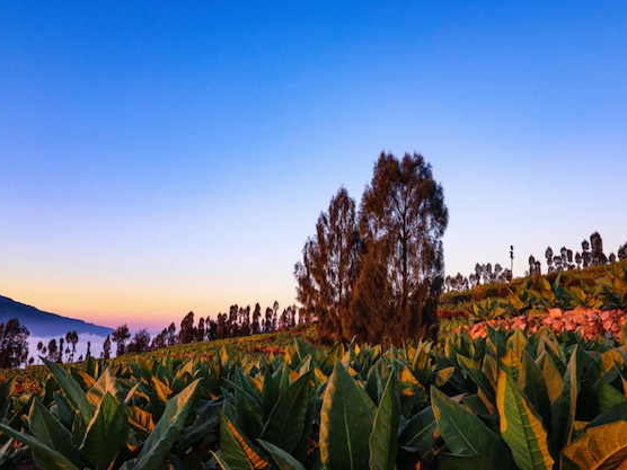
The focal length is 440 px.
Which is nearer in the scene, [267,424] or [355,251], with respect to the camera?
[267,424]

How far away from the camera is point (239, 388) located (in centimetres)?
155

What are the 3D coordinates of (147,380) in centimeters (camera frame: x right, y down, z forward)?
(-104, 91, 278)

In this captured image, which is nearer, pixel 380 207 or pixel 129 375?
pixel 129 375

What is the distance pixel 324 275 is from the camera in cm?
2776

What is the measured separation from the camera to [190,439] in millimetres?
1713

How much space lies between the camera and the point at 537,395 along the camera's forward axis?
47.9 inches

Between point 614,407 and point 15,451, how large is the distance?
88.7 inches

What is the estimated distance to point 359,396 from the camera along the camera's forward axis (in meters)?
1.04

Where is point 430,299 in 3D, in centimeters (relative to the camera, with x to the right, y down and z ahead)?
(371, 204, 1384)

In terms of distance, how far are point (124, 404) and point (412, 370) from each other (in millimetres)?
1334

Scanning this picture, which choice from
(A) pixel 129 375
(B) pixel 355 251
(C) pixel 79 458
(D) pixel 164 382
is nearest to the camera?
(C) pixel 79 458

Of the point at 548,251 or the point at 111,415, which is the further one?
the point at 548,251

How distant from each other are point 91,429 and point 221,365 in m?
1.45

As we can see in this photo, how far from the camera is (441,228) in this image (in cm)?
1802

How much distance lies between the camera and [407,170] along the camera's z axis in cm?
1962

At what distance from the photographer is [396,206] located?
18773 millimetres

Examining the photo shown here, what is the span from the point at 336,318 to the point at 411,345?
21196 millimetres

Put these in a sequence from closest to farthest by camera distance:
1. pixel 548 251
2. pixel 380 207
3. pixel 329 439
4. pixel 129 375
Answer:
pixel 329 439 → pixel 129 375 → pixel 380 207 → pixel 548 251

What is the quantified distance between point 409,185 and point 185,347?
2720 centimetres

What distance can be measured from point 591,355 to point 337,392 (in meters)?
1.82

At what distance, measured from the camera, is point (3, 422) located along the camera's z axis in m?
1.91

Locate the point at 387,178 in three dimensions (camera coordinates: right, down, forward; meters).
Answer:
(3.20, -2.43, 18.88)
